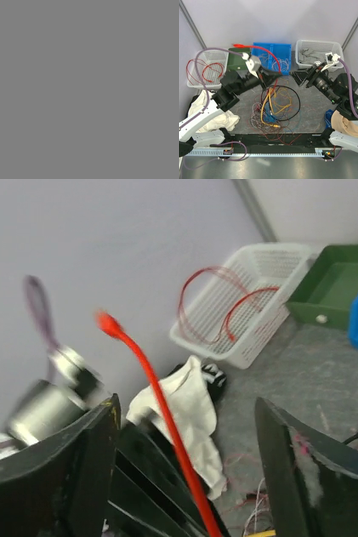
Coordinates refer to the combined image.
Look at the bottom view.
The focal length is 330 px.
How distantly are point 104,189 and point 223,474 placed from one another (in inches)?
25.45

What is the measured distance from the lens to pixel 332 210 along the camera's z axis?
0.749m

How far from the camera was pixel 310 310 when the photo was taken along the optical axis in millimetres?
701

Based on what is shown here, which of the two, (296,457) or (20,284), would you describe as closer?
(296,457)

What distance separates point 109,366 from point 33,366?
177mm

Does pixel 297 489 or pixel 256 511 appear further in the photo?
pixel 256 511

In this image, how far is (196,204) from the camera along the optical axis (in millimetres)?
838

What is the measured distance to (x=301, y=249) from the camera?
0.765 meters

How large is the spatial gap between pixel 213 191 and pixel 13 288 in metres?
0.538

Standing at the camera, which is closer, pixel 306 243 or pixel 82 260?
pixel 82 260

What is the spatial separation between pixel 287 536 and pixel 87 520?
0.204 feet

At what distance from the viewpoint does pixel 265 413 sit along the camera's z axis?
0.418 ft

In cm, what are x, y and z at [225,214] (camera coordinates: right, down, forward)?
(12.4, -38.8, 89.0)

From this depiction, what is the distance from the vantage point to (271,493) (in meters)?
0.120

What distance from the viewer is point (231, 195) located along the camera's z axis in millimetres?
884

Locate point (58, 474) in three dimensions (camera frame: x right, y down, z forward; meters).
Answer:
(-0.029, 0.028, 0.081)

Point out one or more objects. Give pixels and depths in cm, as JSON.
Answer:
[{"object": "white basket", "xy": [283, 260], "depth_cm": 84.2}]

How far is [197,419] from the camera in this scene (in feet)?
2.458
